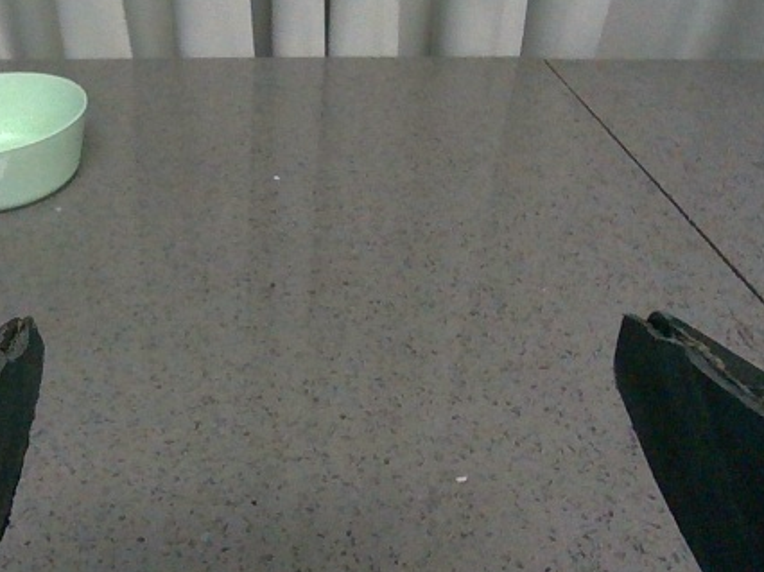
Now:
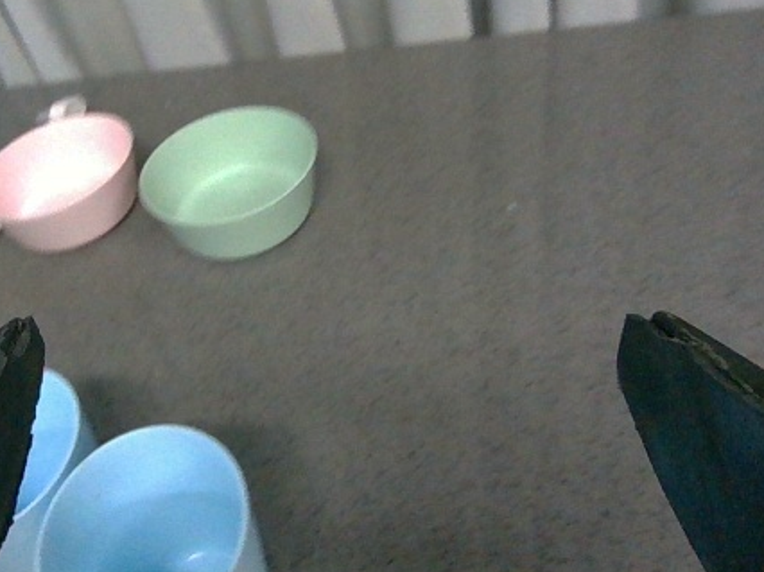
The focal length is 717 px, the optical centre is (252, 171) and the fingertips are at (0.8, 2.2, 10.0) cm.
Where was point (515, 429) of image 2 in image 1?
[261, 351]
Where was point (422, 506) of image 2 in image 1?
[159, 422]
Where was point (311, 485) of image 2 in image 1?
[36, 407]
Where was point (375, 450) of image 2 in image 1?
[114, 375]
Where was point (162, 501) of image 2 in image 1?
out of view
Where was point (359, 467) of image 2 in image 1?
[94, 390]
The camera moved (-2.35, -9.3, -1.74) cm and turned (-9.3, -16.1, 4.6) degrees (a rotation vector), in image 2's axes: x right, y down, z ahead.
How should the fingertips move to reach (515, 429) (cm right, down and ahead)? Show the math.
In image 1: (261, 351)
Lens distortion: small
Without the rotation = (261, 351) rotated by (9.3, 16.1, -4.6) degrees = (476, 226)
Disparity in y = 226 - 429 = -203 px
Pixels from centre = 226 - 171 = 55 px
Depth = (focal length * move down - pixels from centre * move ahead) / disparity = (717 * (-9.3) - 55 * (-1.74)) / (-203) = (-6668.1 - (-95.7)) / (-203) = -6572.4 / (-203) = 32.4 cm
Right of the camera ~ 12.0 cm
Down from the camera ~ 11.8 cm
From the fingertips = (right, down, depth) - fingertips = (12.0, 11.8, 32.4) - (0.8, 2.2, 10.0) = (11.2, 9.6, 22.4) cm
Between the fingers? no
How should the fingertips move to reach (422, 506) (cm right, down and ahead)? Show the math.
In image 1: (159, 422)
Lens distortion: small
Without the rotation = (159, 422) rotated by (9.3, 16.1, -4.6) degrees = (377, 296)
Disparity in y = 296 - 506 = -210 px
Pixels from centre = 296 - 171 = 125 px
Depth = (focal length * move down - pixels from centre * move ahead) / disparity = (717 * (-9.3) - 125 * (-1.74)) / (-210) = (-6668.1 - (-217.5)) / (-210) = -6450.6 / (-210) = 30.7 cm
Right of the camera ~ 7.4 cm
Down from the camera ~ 14.5 cm
From the fingertips = (right, down, depth) - fingertips = (7.4, 14.5, 30.7) - (0.8, 2.2, 10.0) = (6.6, 12.3, 20.7) cm
Between the fingers? no
